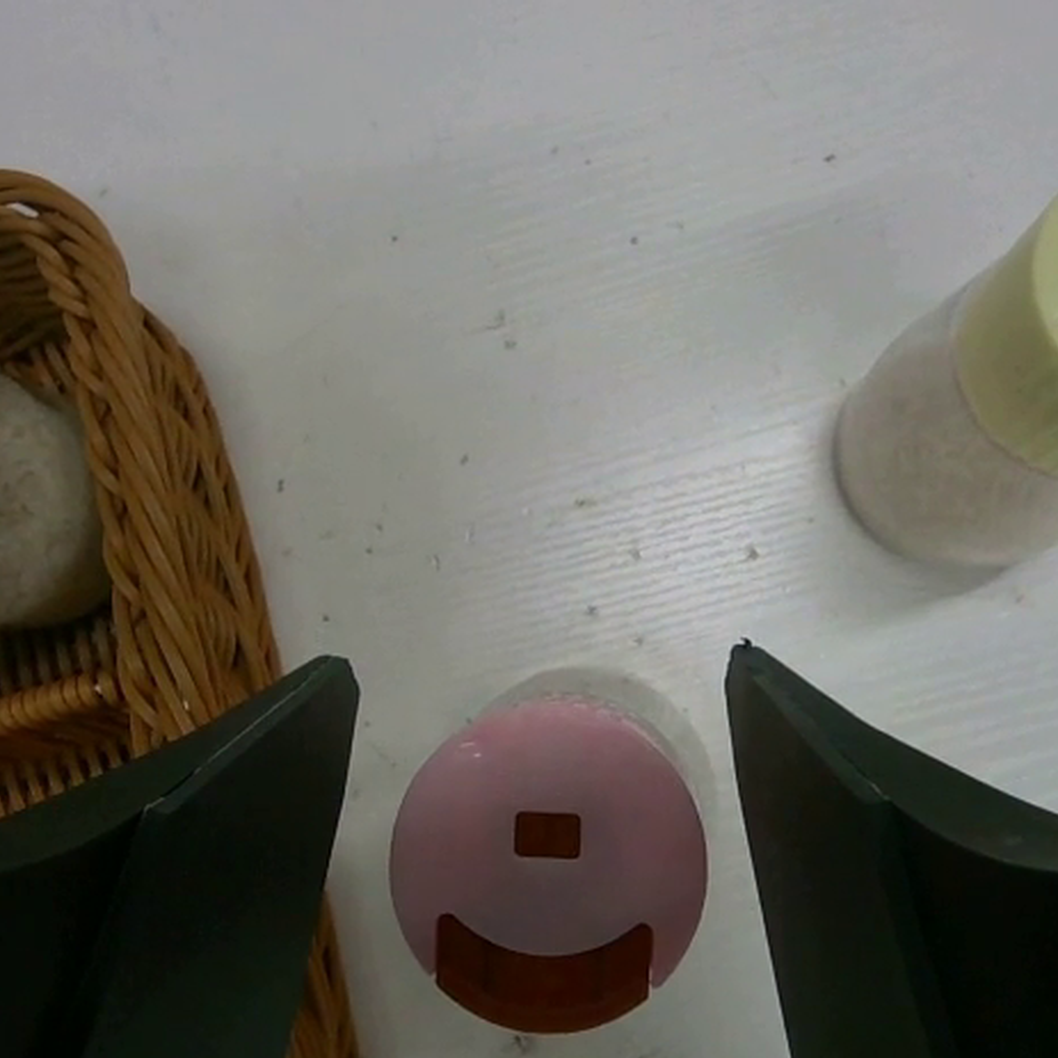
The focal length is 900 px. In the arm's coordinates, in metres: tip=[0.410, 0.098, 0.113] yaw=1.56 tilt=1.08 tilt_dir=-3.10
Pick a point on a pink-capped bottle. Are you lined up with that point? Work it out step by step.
Pink-capped bottle: pixel (549, 869)
Spot straight below the gripper: (584, 699)
Gap right in the image ≈ 0.003 m
Gap up in the image ≈ -0.029 m
Image right, in the arm's axes = (cos(yaw), sin(yaw)) = (cos(1.56), sin(1.56)) = (0.011, 1.000)
Image up, in the arm's axes = (-sin(yaw), cos(yaw)) = (-1.000, 0.011)
Move = gap right × image right + gap up × image up = 0.003 × (0.011, 1.000) + (-0.029) × (-1.000, 0.011) = (0.029, 0.003) m
Goal = tip + move = (0.410, 0.098) + (0.029, 0.003) = (0.439, 0.101) m
Length of the move = √(0.029² + 0.003²) = 0.029 m
Lined up (within 0.02 m)? 0.029 ≥ 0.02, so no
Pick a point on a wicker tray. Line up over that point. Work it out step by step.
Wicker tray: pixel (177, 526)
Spot straight below the gripper: (584, 699)
Gap right in the image ≈ -0.085 m
Gap up in the image ≈ 0.036 m
Image right, in the arm's axes = (cos(yaw), sin(yaw)) = (cos(1.56), sin(1.56)) = (0.011, 1.000)
Image up, in the arm's axes = (-sin(yaw), cos(yaw)) = (-1.000, 0.011)
Move = gap right × image right + gap up × image up = -0.085 × (0.011, 1.000) + 0.036 × (-1.000, 0.011) = (-0.037, -0.085) m
Goal = tip + move = (0.410, 0.098) + (-0.037, -0.085) = (0.373, 0.013) m
Length of the move = √((-0.037)² + (-0.085)²) = 0.093 m
Lined up before moving (within 0.02 m)? 0.093 ≥ 0.02, so no
